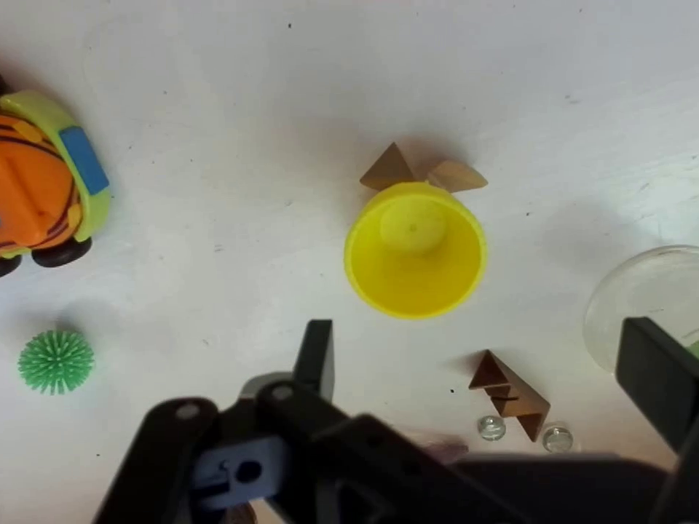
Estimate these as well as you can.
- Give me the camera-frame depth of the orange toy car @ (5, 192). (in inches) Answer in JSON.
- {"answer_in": 9.4}
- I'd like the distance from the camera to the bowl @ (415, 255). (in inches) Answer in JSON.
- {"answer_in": 9.9}
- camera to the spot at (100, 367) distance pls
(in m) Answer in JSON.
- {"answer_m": 0.356}
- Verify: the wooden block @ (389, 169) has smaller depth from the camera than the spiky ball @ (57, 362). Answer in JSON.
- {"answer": true}
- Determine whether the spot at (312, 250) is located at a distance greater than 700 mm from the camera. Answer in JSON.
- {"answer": false}
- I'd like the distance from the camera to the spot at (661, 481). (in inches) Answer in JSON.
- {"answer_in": 3.4}
